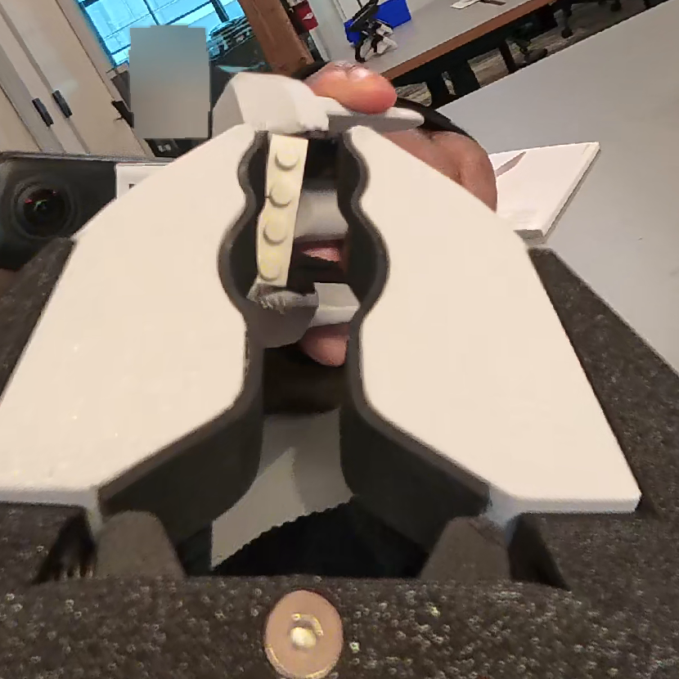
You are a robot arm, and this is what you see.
the plate near 279,207 depth from viewpoint - 13.2 cm
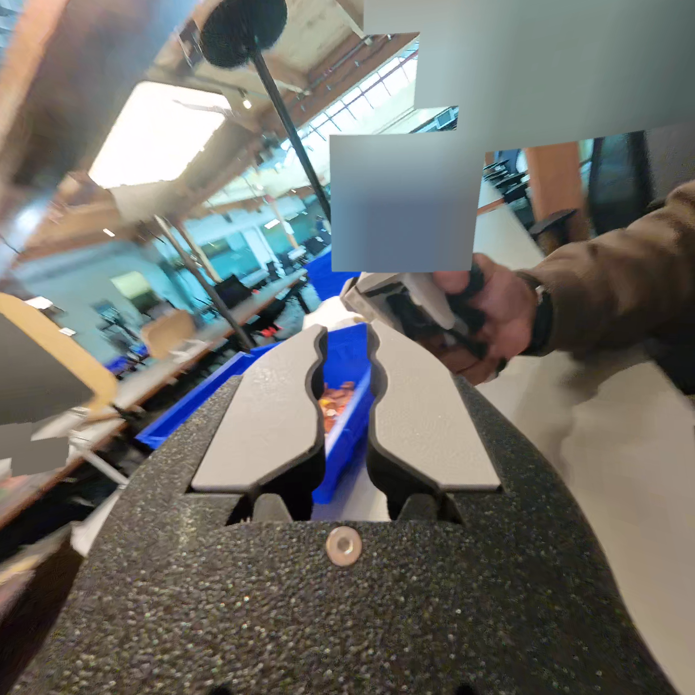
point 497,455 depth from viewpoint - 6.9 cm
